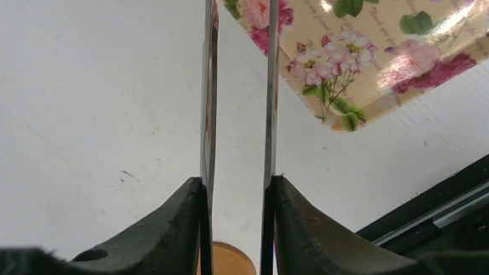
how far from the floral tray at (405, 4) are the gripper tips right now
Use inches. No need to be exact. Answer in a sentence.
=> Distance from the claw tips to the floral tray at (405, 4) is estimated at 8 inches.
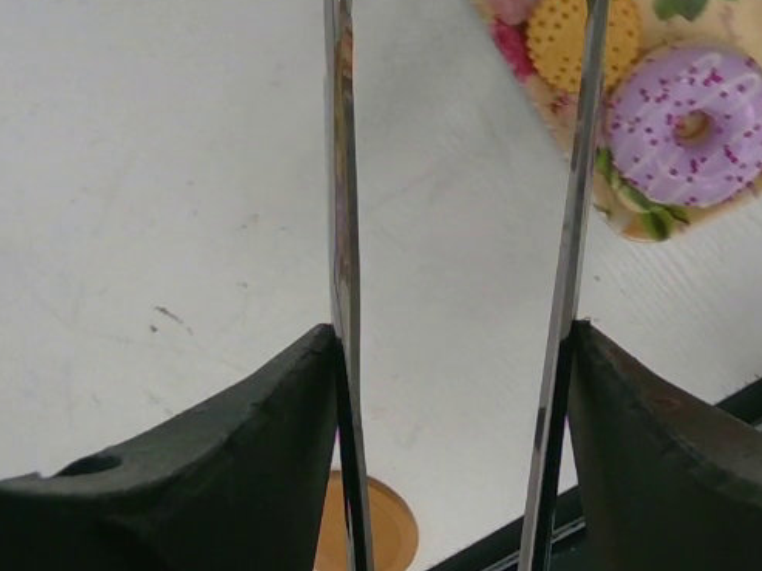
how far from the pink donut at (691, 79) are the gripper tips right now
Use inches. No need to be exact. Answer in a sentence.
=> Distance from the claw tips to the pink donut at (691, 79) is estimated at 7 inches.
